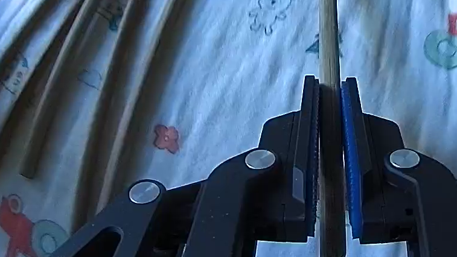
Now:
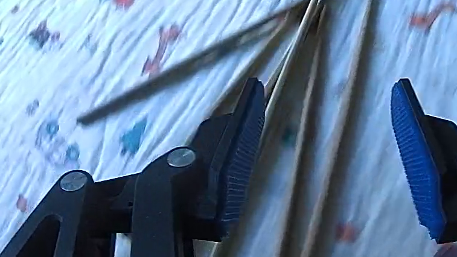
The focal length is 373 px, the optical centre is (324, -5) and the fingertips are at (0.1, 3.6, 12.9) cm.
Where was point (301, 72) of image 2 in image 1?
out of view
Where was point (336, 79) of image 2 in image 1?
out of view
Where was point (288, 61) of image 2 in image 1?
out of view
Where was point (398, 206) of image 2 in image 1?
[238, 102]
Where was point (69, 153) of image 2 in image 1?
out of view
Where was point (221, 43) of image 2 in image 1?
out of view
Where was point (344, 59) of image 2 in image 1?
out of view
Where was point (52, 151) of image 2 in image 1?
out of view
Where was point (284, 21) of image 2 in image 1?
out of view
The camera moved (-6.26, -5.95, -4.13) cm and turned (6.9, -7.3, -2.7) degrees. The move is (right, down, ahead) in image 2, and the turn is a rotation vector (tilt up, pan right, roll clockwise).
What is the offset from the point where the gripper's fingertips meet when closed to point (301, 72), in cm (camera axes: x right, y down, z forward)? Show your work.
Same point in image 1: out of view, so can't triangulate
Depth by eye: about 25.3 cm
Right of the camera = (x - centre x) * depth / focal length = (301 - 324) * 25.3 / 373 = -1.6 cm
Down from the camera = (y - centre y) * depth / focal length = (72 - (-5)) * 25.3 / 373 = 5.2 cm
From the fingertips = (right, down, depth) - fingertips = (-1.6, 5.2, 25.3) - (0.1, 3.6, 12.9) = (-1.7, 1.6, 12.4) cm
Would the fingertips close on that exact spot? no
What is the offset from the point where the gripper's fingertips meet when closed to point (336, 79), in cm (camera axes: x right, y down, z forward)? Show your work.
Same point in image 1: out of view, so can't triangulate
Depth by eye: about 25.0 cm
Right of the camera = (x - centre x) * depth / focal length = (336 - 324) * 25.0 / 373 = 0.8 cm
Down from the camera = (y - centre y) * depth / focal length = (79 - (-5)) * 25.0 / 373 = 5.6 cm
From the fingertips = (right, down, depth) - fingertips = (0.8, 5.6, 25.0) - (0.1, 3.6, 12.9) = (0.7, 2.0, 12.1) cm
Would the fingertips close on that exact spot? no
